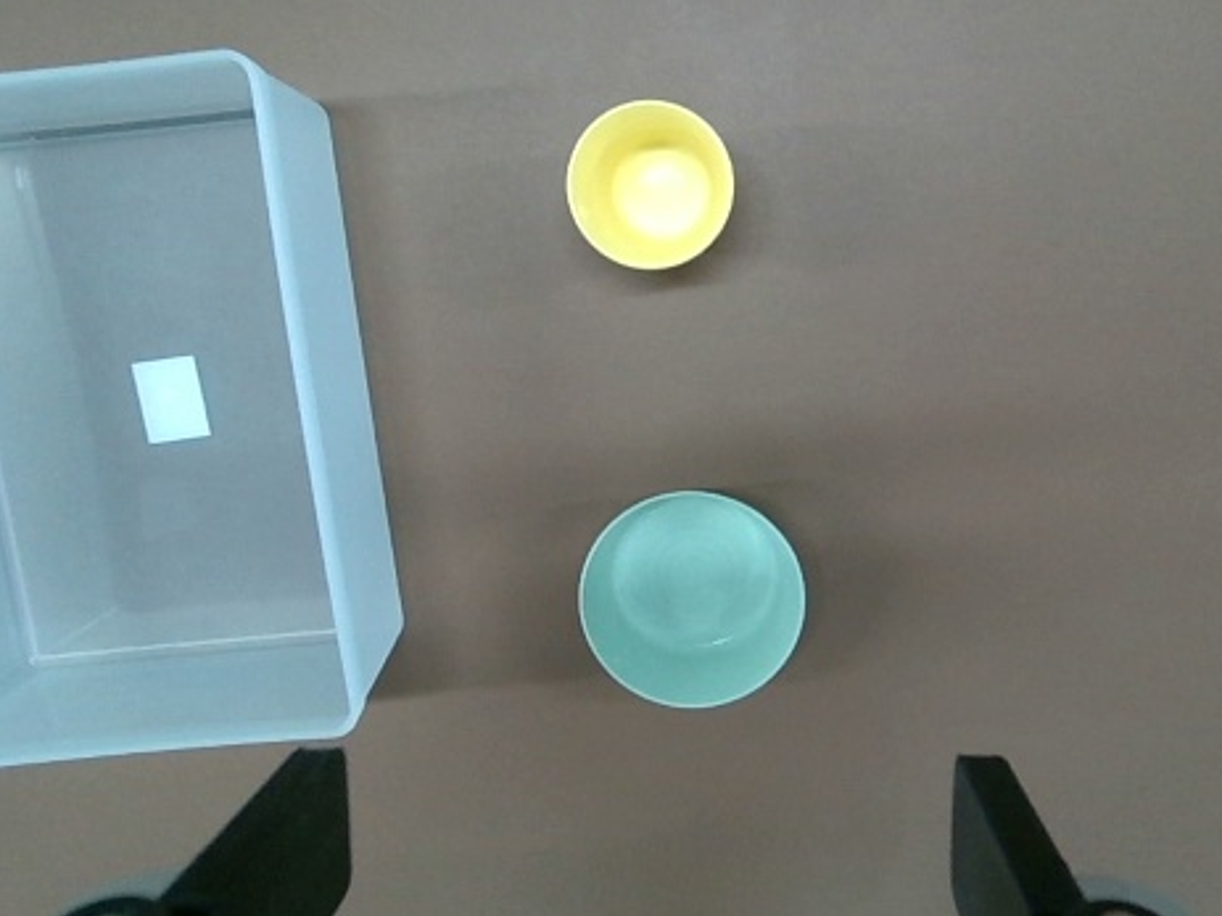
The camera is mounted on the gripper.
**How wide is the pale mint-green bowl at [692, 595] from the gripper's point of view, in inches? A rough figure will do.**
5 in

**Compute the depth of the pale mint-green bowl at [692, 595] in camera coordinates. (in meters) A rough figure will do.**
0.58 m

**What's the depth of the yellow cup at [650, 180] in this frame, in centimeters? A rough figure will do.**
55 cm

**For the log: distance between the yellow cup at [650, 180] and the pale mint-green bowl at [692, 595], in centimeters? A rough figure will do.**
23 cm

